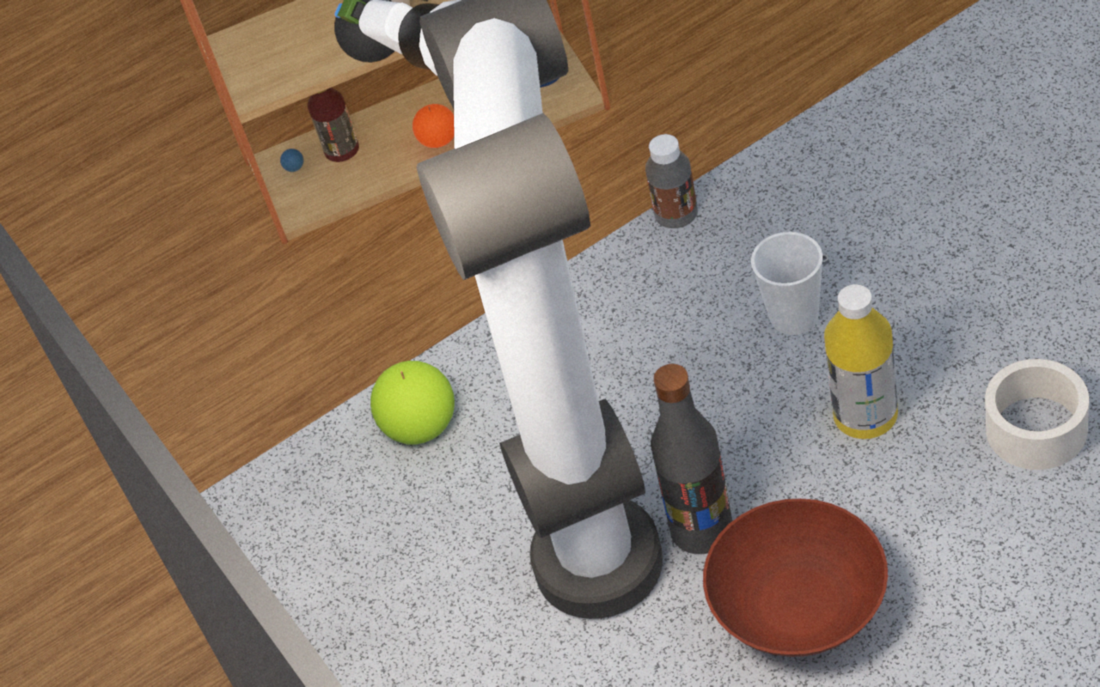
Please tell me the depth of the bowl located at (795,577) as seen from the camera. 1.94 metres.
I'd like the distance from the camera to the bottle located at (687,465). 1.87 metres.
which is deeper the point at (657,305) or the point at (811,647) The point at (657,305).
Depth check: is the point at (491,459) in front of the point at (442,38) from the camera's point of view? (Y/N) N.
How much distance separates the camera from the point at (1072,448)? 1.97 metres.
